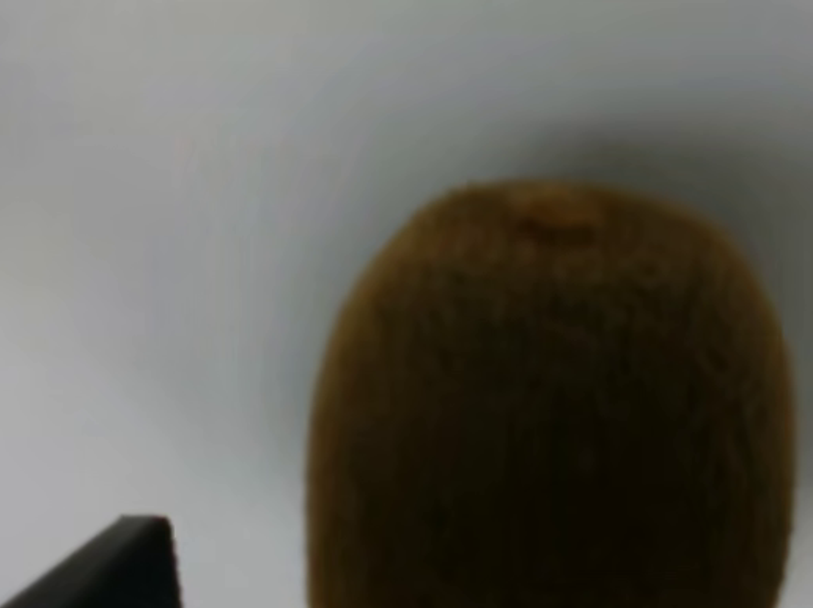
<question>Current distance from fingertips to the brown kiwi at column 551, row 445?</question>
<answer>3 centimeters</answer>
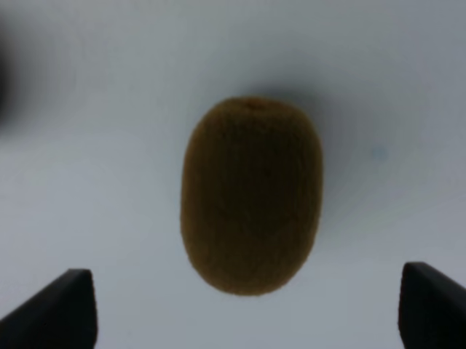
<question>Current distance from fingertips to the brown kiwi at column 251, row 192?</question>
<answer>4 centimeters</answer>
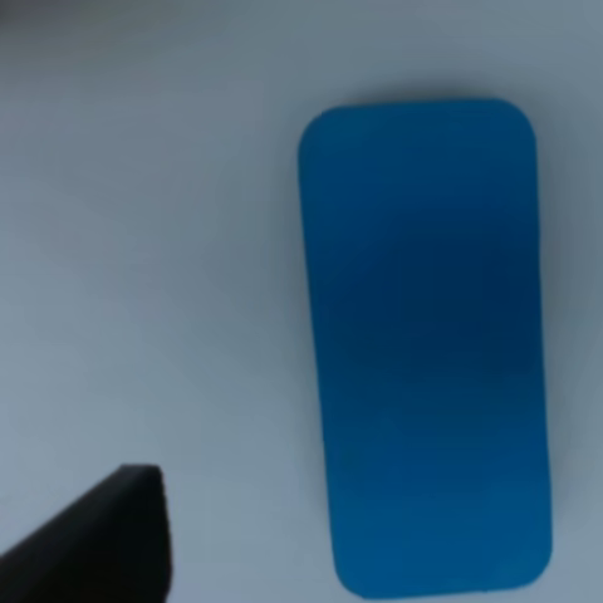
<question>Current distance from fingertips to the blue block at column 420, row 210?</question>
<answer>7 centimeters</answer>
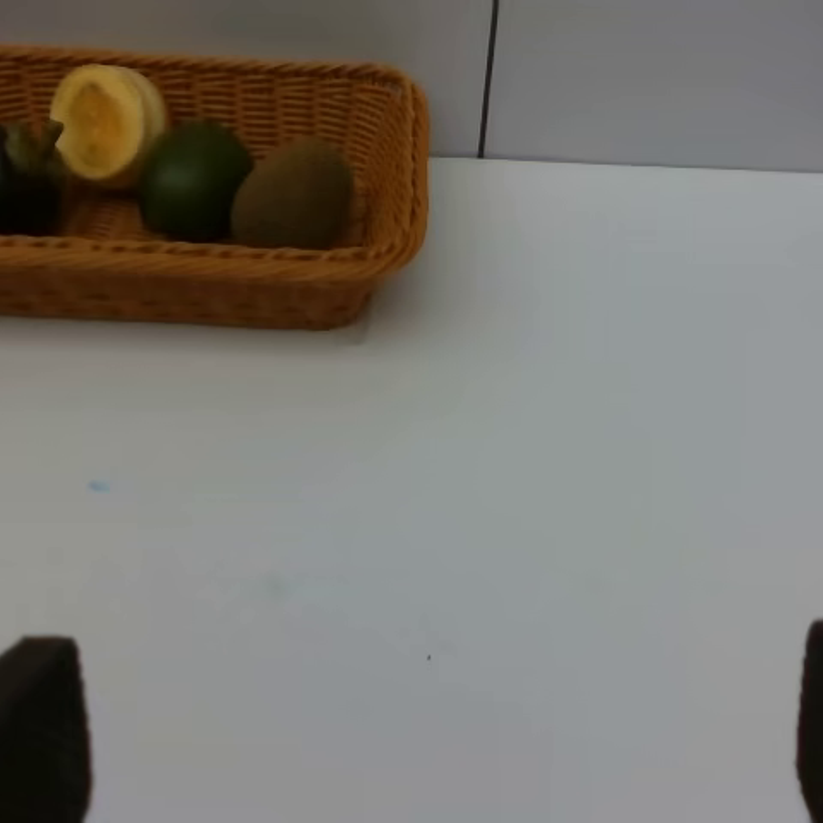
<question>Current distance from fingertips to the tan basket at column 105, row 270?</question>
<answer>40 centimeters</answer>
